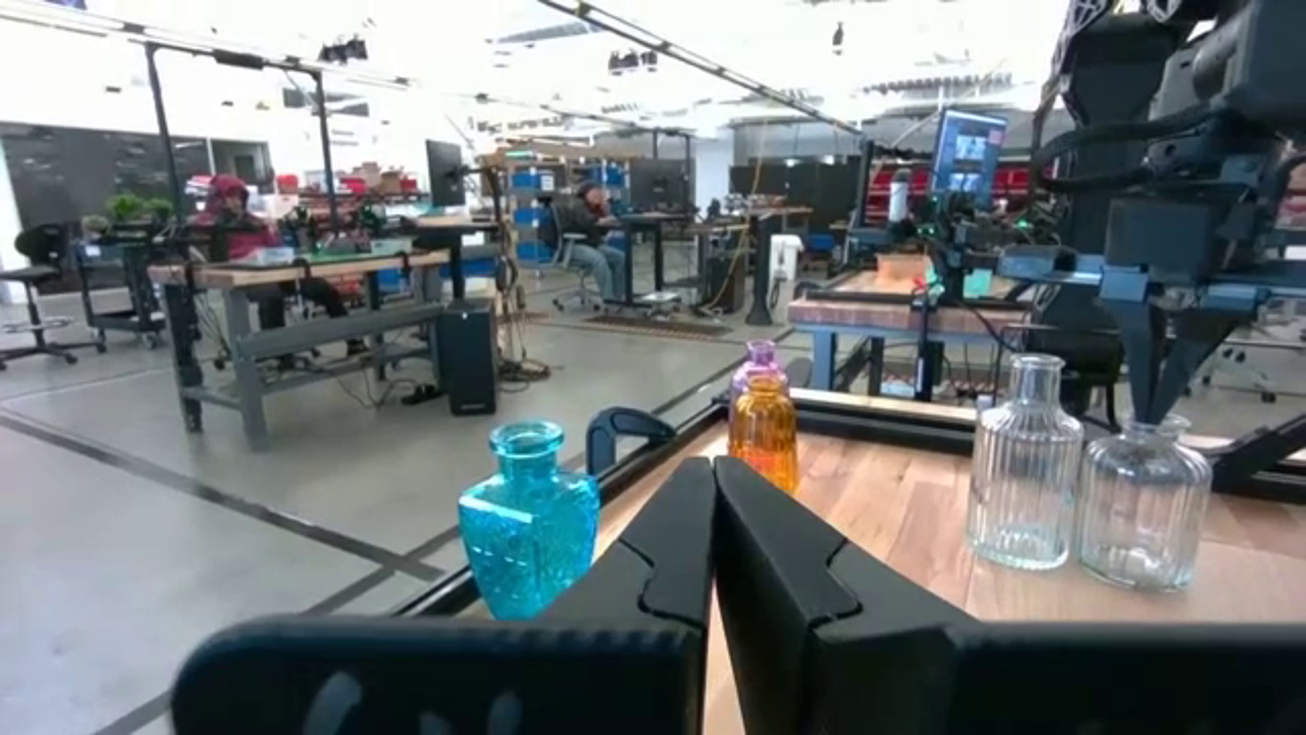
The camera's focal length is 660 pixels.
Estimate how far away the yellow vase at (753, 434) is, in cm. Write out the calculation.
True size ≈ 6.1 cm
Opposite edges: (729, 434), (796, 434)
Apparent size = 796 - 729 = 67 px
Depth = focal length × true size / apparent size = 660 × 6.1 / 67 = 60.1 cm
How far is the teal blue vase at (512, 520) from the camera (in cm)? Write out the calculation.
True size ≈ 8.5 cm
Opposite edges: (460, 520), (596, 520)
Apparent size = 596 - 460 = 136 px
Depth = focal length × true size / apparent size = 660 × 8.5 / 136 = 41.2 cm
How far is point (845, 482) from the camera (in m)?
0.647
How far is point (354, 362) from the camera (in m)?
4.070
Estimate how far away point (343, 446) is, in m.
3.448
